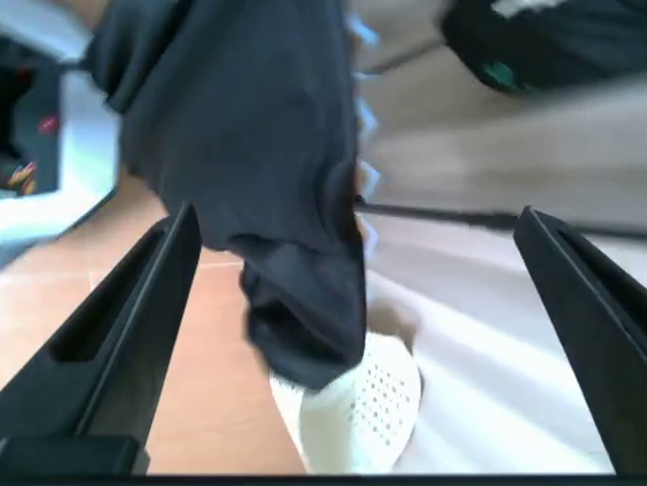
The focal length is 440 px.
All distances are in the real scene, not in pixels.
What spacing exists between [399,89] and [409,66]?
7.2 centimetres

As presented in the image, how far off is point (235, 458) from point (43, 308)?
71.8 cm

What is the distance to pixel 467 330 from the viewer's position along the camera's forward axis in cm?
108.0

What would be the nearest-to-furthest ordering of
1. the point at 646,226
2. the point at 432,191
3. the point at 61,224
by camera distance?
1. the point at 646,226
2. the point at 61,224
3. the point at 432,191

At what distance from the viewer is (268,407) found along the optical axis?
54.42 inches

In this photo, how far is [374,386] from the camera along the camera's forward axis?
1.317 metres

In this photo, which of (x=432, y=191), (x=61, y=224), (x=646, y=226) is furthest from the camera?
(x=432, y=191)

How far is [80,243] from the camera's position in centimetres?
111.5

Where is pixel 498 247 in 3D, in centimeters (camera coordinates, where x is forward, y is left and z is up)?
(96.5, -38.8, -1.0)

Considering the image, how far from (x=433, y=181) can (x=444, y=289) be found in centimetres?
28.7

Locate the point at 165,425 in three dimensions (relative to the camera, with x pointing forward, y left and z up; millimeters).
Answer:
(1262, 461, -532)

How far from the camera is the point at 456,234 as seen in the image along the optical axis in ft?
3.610

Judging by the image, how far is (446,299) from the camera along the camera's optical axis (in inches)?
45.09

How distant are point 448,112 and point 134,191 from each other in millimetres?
828

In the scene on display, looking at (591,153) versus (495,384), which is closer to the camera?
(591,153)

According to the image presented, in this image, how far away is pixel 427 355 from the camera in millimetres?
1234

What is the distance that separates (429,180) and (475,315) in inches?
14.76

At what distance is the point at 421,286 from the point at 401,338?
20.3cm

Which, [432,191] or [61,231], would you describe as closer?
[61,231]

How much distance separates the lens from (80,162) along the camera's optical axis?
0.858m

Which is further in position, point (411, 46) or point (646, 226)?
point (411, 46)

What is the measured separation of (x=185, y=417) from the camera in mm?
1283

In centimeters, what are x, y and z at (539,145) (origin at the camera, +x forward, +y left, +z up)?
(80.7, -40.4, 18.3)
